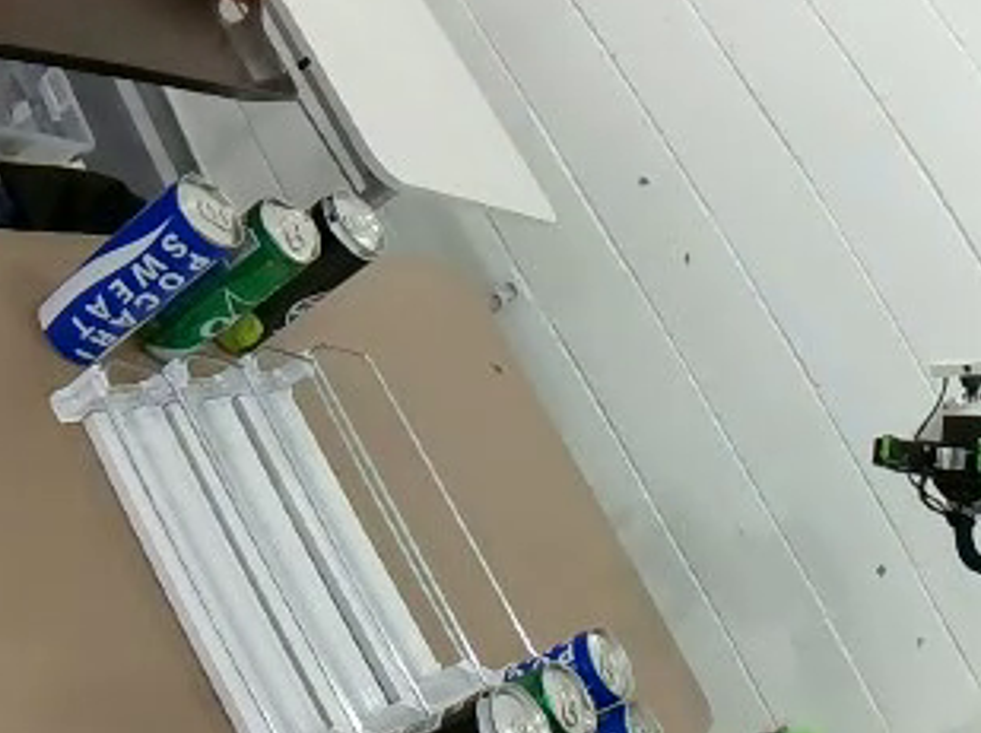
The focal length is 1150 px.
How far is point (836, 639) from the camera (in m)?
2.045
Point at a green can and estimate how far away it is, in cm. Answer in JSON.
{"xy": [284, 242], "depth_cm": 69.2}
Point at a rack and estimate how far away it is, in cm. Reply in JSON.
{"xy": [328, 629], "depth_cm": 72.9}
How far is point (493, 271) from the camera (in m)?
2.286
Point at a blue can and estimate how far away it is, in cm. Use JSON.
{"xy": [185, 233], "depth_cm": 61.7}
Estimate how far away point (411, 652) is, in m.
0.800
